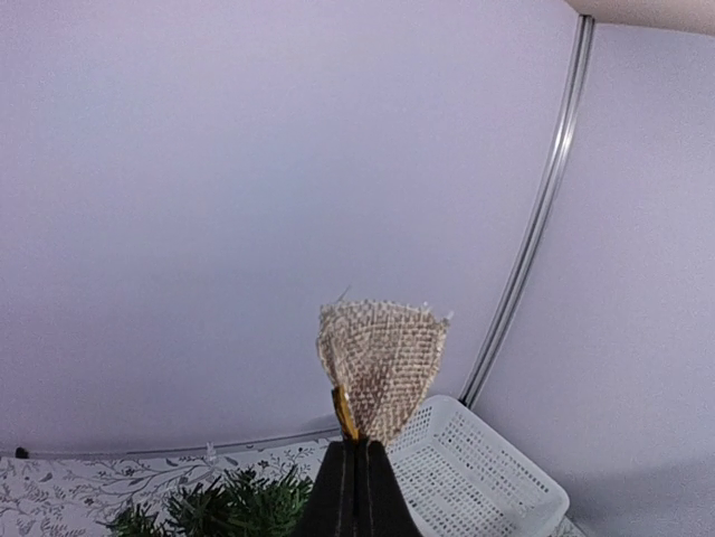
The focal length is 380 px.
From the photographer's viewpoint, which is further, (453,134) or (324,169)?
(453,134)

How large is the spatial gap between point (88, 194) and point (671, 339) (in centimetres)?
89.5

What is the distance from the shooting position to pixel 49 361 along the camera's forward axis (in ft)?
1.39

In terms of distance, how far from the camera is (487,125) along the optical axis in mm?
598

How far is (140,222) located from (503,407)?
837 millimetres

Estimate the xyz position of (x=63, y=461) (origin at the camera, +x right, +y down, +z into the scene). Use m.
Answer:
(-0.494, 0.336, 0.455)

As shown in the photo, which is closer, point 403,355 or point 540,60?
point 403,355

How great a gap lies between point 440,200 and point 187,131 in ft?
1.34

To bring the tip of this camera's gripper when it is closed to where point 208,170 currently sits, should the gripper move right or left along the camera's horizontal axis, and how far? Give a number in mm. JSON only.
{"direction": "left", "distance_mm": 181}

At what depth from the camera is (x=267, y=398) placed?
0.63m

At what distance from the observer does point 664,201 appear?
504 millimetres

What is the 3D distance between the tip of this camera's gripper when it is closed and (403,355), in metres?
0.03

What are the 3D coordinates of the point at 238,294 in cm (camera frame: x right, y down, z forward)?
(-16.5, 4.5, 52.7)

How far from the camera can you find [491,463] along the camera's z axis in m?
0.62

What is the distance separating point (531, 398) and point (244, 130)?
77.1 cm

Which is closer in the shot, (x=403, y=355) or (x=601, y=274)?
(x=403, y=355)

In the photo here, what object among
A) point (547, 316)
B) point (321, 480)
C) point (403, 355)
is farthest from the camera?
point (547, 316)

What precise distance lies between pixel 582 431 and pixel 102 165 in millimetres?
921

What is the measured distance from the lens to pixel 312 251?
553 millimetres

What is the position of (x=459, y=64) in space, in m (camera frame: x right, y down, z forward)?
(0.165, -0.311, 0.526)

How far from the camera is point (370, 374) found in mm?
102

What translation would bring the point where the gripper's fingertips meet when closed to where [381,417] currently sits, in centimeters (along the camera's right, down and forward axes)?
(0.7, -0.9, 0.7)

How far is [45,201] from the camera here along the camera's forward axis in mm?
354

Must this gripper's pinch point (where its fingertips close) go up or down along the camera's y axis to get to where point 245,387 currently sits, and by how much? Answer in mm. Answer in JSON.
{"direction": "down", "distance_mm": 157}

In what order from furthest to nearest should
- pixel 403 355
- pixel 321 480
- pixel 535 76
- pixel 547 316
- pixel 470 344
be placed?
pixel 470 344, pixel 547 316, pixel 535 76, pixel 403 355, pixel 321 480

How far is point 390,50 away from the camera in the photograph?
0.47 m

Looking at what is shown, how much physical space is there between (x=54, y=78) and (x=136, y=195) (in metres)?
0.18
